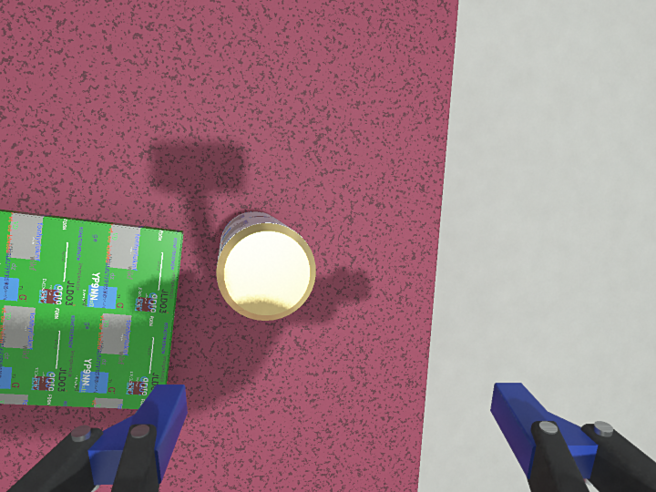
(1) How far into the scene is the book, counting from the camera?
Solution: 349 mm
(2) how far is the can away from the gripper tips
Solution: 114 mm
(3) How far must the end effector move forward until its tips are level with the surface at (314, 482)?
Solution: 202 mm
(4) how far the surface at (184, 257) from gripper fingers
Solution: 253 mm
